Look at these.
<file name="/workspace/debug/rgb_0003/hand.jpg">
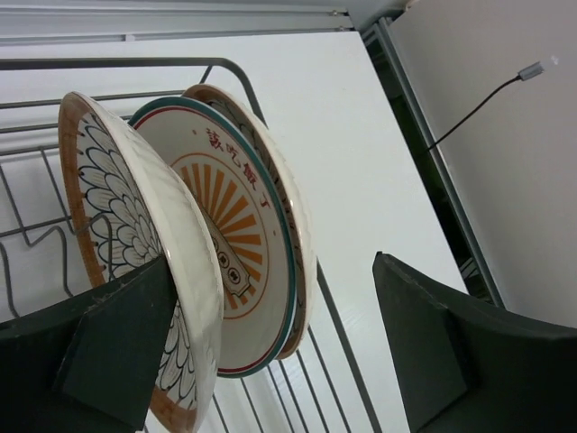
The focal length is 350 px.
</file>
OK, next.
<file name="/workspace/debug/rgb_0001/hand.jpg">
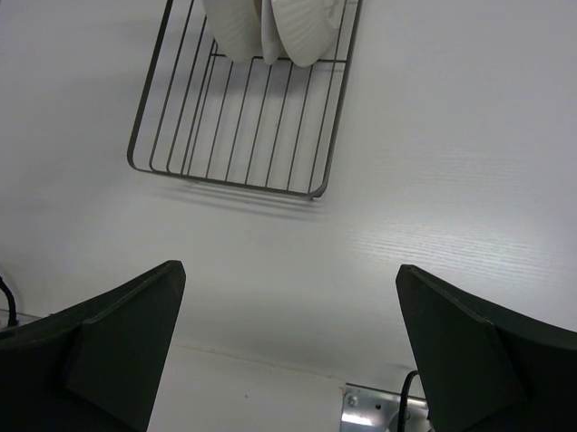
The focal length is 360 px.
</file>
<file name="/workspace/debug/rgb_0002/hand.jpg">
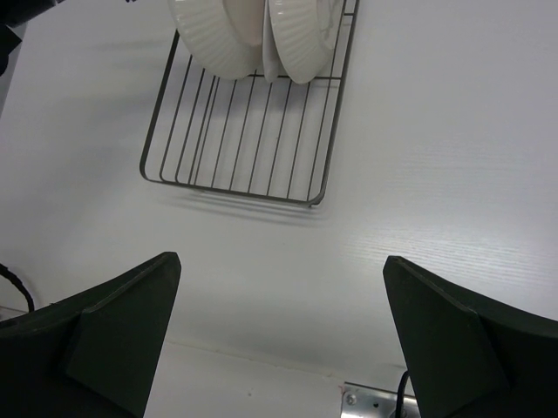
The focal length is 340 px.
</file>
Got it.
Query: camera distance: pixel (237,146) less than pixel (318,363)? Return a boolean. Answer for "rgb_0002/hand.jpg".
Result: False
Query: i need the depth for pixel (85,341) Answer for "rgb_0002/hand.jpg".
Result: Roughly 80 mm
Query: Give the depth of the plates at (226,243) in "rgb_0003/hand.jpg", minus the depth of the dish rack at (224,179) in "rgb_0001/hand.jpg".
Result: -273 mm
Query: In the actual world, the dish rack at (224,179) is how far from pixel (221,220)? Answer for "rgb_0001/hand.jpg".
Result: Roughly 59 mm
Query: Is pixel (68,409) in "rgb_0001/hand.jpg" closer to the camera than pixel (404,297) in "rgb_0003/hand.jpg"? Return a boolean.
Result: True
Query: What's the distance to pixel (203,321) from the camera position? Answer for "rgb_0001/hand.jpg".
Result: Roughly 493 mm
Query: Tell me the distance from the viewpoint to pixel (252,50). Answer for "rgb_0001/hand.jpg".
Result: Roughly 448 mm
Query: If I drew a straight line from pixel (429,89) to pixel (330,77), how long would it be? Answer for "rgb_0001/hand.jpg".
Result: Roughly 135 mm
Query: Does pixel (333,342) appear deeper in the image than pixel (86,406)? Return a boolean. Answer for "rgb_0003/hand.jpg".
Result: True
